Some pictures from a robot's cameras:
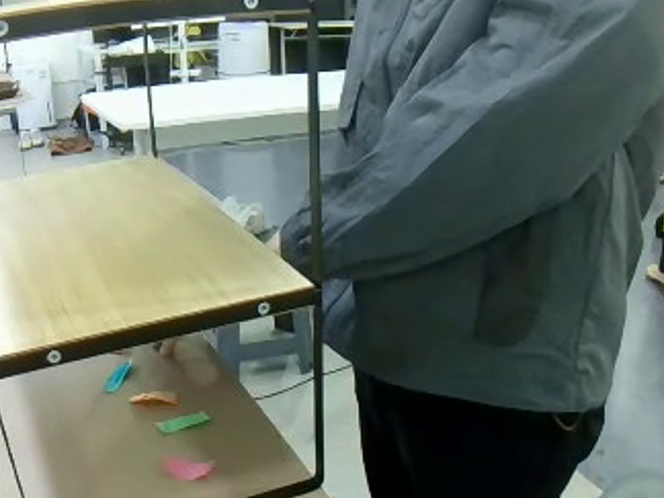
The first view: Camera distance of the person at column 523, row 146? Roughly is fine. 18 inches
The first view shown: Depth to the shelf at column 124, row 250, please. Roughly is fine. 20 inches
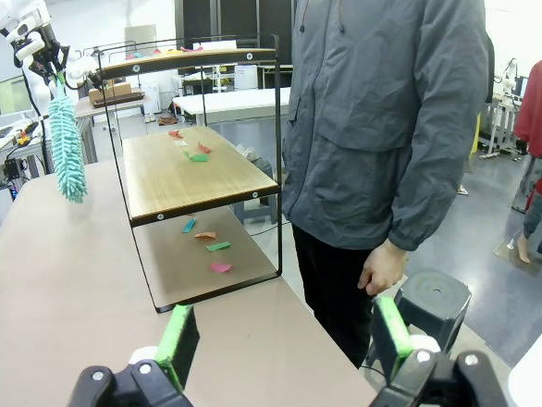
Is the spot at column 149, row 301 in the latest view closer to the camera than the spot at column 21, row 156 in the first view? yes
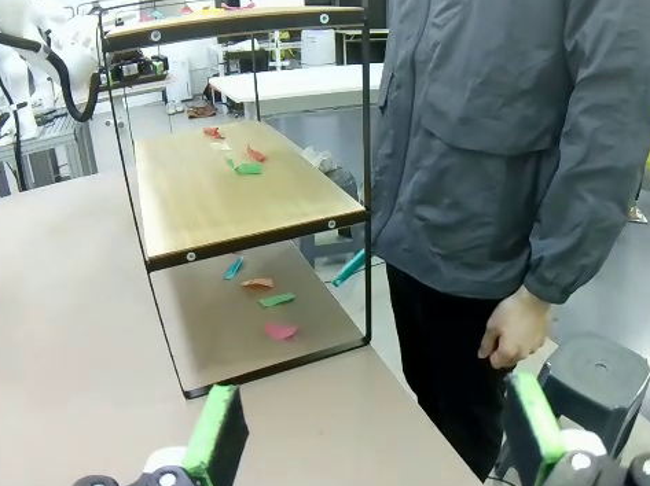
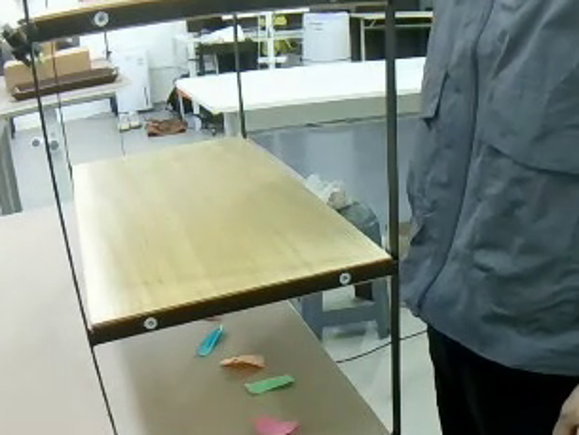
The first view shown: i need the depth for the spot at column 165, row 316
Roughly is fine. 17 inches
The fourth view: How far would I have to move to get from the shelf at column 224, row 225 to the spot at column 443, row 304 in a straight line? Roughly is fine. 11 inches
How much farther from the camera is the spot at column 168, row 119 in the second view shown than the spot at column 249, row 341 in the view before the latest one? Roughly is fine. 201 inches
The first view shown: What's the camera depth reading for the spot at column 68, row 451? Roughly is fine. 22 inches
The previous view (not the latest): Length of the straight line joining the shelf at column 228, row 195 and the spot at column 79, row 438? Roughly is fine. 11 inches
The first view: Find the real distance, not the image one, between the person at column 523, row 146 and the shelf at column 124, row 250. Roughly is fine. 11 inches
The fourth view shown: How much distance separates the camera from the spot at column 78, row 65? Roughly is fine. 99 inches
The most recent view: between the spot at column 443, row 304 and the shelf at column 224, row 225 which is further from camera the spot at column 443, row 304
